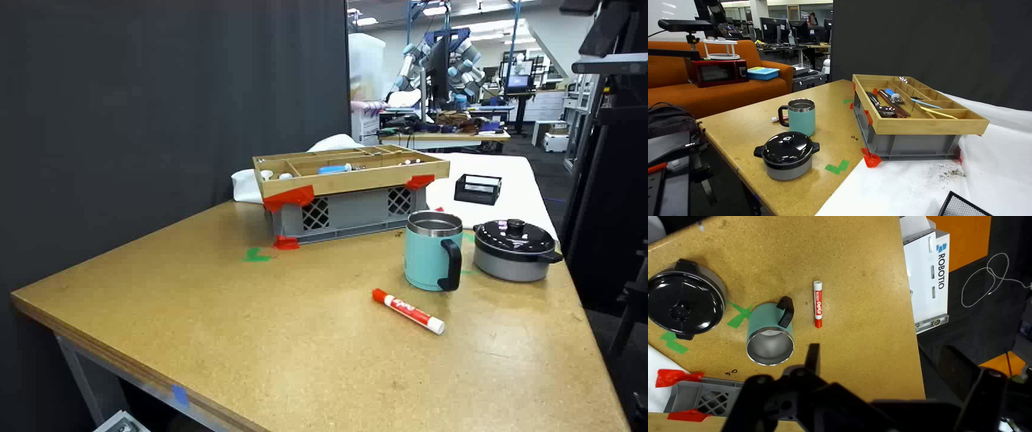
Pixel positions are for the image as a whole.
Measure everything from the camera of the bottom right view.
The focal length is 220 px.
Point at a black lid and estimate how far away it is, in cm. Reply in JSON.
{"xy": [686, 296], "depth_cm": 37.0}
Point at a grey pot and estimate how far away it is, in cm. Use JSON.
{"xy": [719, 283], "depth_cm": 42.4}
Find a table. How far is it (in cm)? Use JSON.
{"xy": [864, 291], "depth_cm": 54.2}
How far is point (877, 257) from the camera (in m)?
0.501
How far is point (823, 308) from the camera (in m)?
0.541
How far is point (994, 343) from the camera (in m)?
2.079
